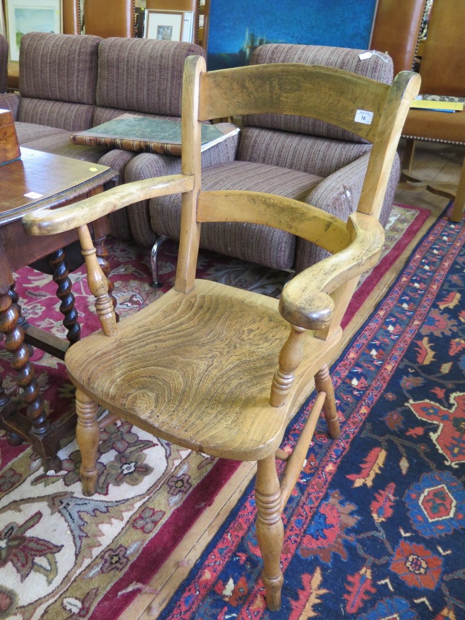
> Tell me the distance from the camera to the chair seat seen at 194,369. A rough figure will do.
1.3 meters
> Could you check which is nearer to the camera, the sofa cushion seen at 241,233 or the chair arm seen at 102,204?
The chair arm
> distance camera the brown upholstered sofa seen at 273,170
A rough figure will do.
2.5 meters
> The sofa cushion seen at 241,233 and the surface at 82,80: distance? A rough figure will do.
1.6 meters
